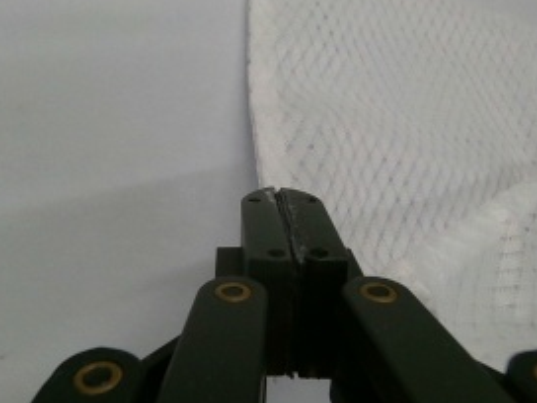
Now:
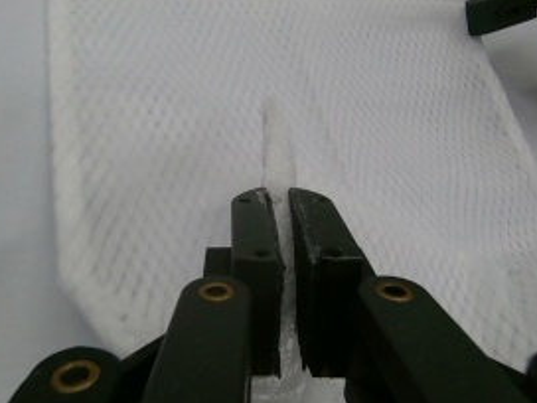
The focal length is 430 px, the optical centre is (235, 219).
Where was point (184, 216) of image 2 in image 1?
[469, 180]
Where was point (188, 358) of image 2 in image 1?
on the gripper
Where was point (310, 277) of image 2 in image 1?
on the gripper
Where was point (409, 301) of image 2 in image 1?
on the gripper
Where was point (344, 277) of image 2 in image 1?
on the gripper
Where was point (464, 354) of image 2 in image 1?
on the gripper
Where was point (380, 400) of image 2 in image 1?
on the gripper
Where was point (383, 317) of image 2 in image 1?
on the gripper
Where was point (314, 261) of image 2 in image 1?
on the gripper
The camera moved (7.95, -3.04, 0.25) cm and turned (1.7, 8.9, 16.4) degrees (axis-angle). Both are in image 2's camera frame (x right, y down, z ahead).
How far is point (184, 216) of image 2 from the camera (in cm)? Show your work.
Same point in image 1: (469, 180)
Lens distortion: small
Without the rotation = (469, 180) rotated by (-1.7, -8.9, -16.4) degrees = (372, 144)
Parallax in x = 372 - 184 = 188 px
Pixels from centre = 372 - 235 = 137 px
Depth = (focal length * move right - pixels from centre * move ahead) / parallax = (430 * 7.95 - 137 * 0.25) / 188 = (3418.5 - 34.25) / 188 = 3384.25 / 188 = 18.0 cm
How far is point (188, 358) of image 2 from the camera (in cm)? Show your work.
Same point in image 1: it moves with the camera, so can't triangulate
Depth by eye: about 6.2 cm
